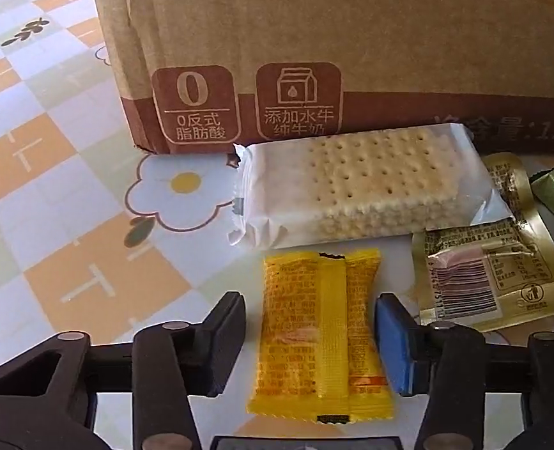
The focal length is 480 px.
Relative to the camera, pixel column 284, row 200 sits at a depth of 0.18m.
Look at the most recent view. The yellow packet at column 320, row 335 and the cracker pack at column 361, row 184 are 0.06m apart.
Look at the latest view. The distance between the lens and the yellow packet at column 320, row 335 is 0.15m.
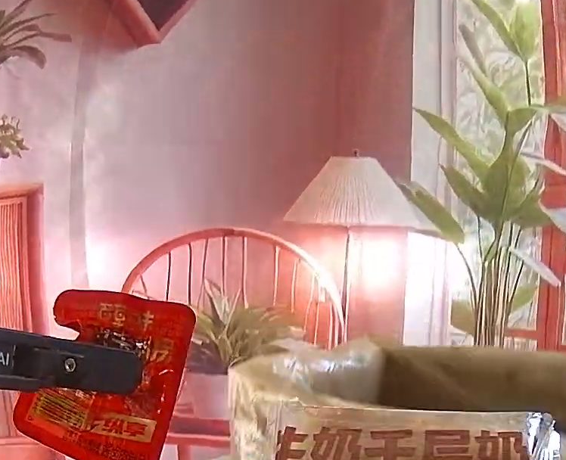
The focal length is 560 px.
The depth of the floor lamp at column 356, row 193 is 0.98m.
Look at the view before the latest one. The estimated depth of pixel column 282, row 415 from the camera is 0.15m.
